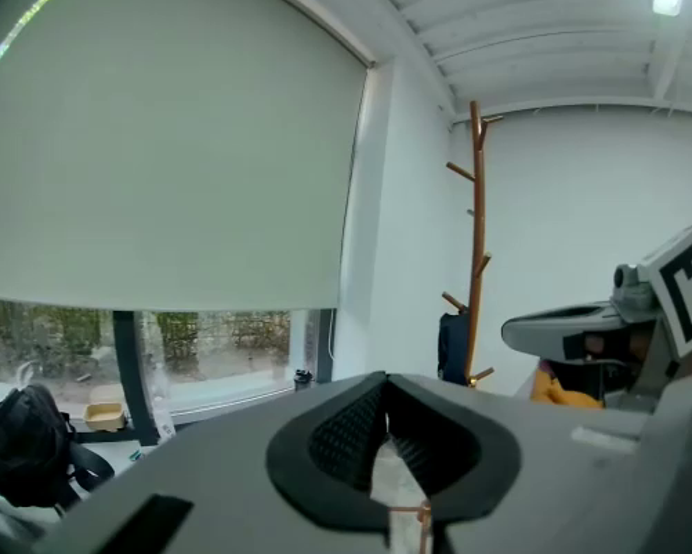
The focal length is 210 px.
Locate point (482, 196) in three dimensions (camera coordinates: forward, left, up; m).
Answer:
(0.501, -0.393, 0.236)

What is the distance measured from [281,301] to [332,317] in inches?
13.83

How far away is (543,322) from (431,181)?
1.543 meters

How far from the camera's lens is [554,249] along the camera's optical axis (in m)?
1.105

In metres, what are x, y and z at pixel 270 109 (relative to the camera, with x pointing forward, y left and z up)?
(0.774, 0.366, 0.740)

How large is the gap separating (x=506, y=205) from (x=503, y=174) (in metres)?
0.297

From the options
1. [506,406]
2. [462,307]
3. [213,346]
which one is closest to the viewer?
[506,406]

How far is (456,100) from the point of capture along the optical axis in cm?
150.9

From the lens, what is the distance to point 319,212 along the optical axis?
40.42 inches

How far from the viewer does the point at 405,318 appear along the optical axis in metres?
1.210

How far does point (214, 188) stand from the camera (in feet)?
2.265

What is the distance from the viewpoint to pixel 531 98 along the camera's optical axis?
1.003 metres

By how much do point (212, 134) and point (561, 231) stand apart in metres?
2.192

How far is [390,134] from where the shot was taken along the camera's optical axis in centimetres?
100.6

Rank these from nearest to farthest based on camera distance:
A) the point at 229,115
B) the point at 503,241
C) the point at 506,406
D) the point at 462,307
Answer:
the point at 506,406, the point at 462,307, the point at 229,115, the point at 503,241

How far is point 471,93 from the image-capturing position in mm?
1372

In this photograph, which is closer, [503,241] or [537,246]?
[537,246]

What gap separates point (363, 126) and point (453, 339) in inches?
51.24

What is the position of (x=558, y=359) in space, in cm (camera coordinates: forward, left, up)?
(10.7, -16.4, -6.9)

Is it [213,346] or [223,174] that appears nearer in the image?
[223,174]

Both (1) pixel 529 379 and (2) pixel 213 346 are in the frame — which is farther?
(1) pixel 529 379

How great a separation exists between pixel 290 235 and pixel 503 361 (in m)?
1.799

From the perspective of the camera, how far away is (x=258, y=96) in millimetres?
725
